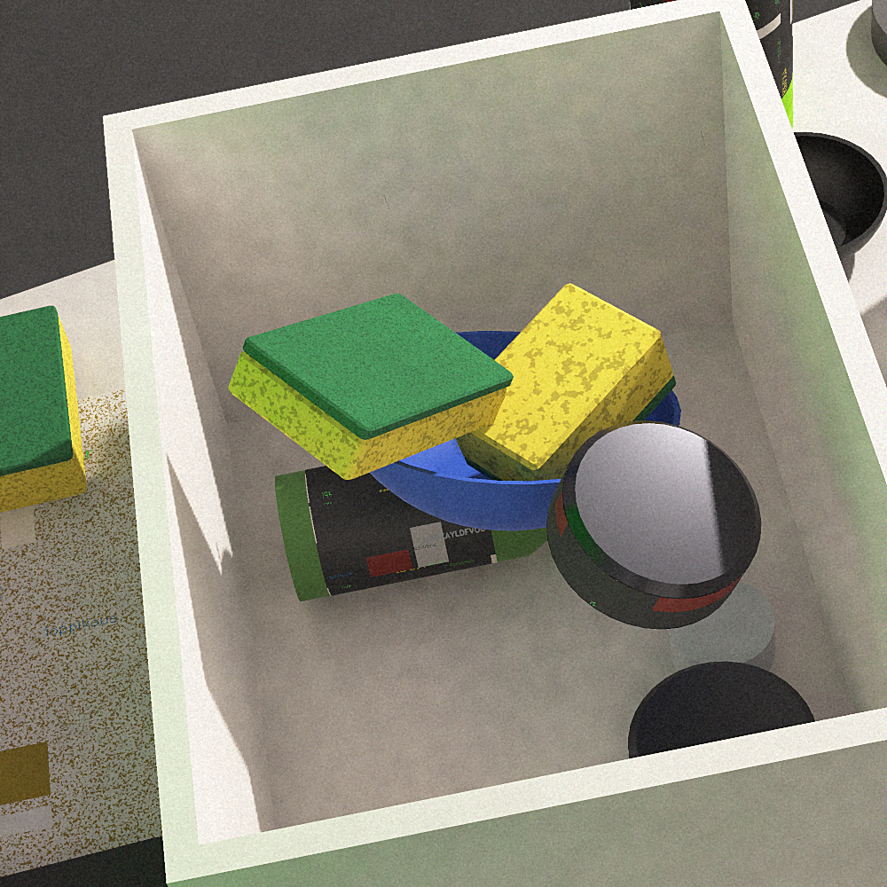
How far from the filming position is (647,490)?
3.048 feet

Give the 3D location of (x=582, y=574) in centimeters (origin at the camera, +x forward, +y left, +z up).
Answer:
(92.1, -5.6, -5.3)

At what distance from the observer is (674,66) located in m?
1.057

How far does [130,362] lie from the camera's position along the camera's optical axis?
0.948 metres

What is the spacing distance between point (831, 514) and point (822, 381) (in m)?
0.075

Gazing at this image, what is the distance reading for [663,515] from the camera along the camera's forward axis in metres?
0.924

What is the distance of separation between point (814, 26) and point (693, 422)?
312mm

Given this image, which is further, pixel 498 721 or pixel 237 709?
pixel 498 721

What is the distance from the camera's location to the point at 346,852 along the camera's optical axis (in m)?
0.796

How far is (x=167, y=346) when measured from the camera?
100.6 centimetres

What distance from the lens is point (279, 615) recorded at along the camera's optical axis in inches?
44.26

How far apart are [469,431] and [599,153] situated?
0.631 ft

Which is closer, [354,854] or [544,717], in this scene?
[354,854]

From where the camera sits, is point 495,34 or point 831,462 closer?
point 831,462

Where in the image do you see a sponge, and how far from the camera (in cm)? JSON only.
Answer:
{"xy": [369, 384], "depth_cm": 92.4}

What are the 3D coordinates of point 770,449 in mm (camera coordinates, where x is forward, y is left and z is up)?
(1149, -166, -3)

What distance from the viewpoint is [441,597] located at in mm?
1118

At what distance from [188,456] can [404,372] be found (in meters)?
0.119
